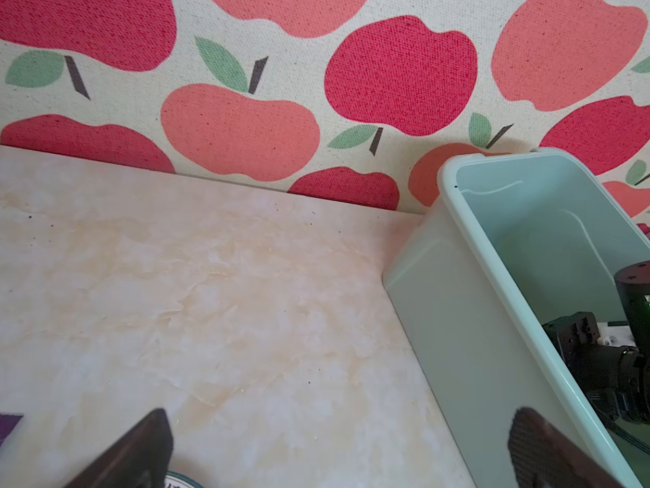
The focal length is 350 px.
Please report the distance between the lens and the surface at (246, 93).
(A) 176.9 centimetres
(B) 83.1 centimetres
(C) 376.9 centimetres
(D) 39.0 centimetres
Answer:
D
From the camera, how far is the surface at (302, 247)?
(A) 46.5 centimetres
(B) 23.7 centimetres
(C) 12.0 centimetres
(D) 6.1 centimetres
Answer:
A
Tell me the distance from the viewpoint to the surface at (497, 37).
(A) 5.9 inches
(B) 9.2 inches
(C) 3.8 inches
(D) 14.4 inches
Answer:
D
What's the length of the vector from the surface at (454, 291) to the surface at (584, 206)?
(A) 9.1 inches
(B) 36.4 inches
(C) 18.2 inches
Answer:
A
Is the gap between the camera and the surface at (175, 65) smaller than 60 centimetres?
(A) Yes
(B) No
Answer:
A
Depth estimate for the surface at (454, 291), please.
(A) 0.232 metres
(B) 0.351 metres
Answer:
B
